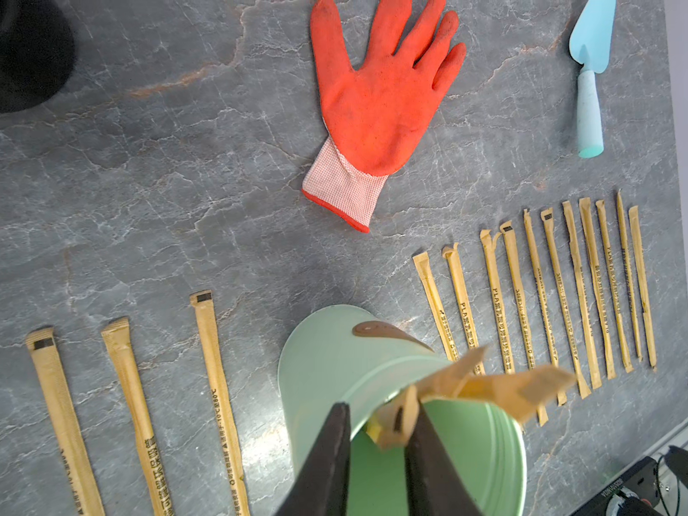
Say which is nearer to the lens: the surface at x=158, y=377 or the surface at x=628, y=147.

The surface at x=158, y=377.

What is the depth value of the surface at x=266, y=423? Round it.

About 25 cm.

what depth is the surface at x=566, y=237 at
Round it.

About 34 cm.

So how far away from us is the surface at x=240, y=95 in this picture? Round it.

About 24 cm.

